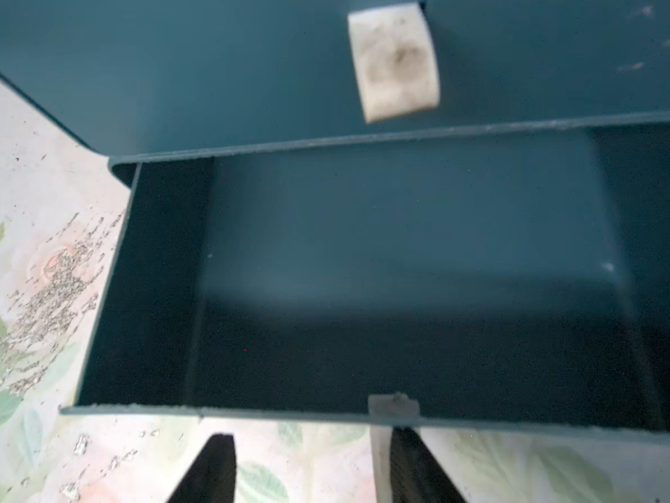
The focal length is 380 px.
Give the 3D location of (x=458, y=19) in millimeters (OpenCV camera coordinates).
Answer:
(23, -41, 72)

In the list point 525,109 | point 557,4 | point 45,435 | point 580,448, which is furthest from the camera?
point 45,435

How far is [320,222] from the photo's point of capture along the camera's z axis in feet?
0.61

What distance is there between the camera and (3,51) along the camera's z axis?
0.08 m

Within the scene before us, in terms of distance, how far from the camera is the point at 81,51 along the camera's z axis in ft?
0.26

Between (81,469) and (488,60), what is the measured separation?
0.30 meters

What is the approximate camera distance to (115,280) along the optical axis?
13.8 centimetres

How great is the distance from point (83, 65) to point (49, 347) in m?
0.26

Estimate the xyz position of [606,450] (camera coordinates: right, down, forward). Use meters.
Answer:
(0.136, 0.093, 0.210)

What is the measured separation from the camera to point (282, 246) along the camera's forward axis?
0.19 m

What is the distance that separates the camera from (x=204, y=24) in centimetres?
7.3

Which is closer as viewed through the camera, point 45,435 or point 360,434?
point 360,434

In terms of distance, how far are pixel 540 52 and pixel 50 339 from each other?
33.1 cm

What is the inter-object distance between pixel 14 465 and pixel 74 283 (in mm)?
117

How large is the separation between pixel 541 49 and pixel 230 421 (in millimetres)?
232

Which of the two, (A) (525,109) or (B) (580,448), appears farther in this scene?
(B) (580,448)

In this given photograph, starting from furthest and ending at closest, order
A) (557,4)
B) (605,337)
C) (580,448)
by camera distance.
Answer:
(580,448) > (605,337) > (557,4)

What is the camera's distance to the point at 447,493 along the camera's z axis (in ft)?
0.25

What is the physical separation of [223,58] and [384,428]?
0.10 m

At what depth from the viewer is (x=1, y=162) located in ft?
1.08

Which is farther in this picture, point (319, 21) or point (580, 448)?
point (580, 448)

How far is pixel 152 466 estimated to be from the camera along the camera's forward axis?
232 millimetres

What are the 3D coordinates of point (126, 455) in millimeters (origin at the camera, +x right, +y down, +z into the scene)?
(-133, 120, 236)
